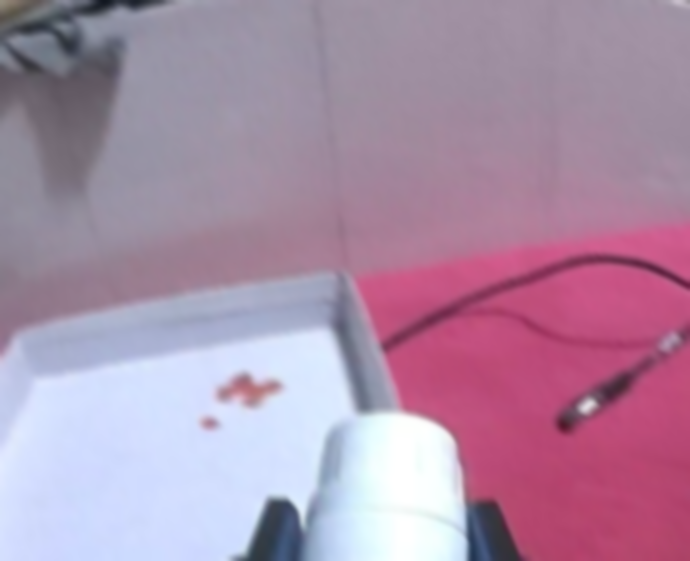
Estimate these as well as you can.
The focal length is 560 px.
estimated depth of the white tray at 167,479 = 11.1 inches.
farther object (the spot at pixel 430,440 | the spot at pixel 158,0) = The spot at pixel 158,0.
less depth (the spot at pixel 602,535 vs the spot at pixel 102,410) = The spot at pixel 602,535.
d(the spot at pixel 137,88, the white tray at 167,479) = 10.9 inches.
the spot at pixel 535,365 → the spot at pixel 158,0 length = 14.9 inches.
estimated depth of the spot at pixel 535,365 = 13.7 inches.
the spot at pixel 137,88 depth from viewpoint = 15.2 inches.
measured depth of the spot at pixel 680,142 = 19.8 inches.
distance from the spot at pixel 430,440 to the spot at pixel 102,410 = 11.7 inches.
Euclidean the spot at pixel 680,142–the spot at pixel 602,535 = 17.7 inches.
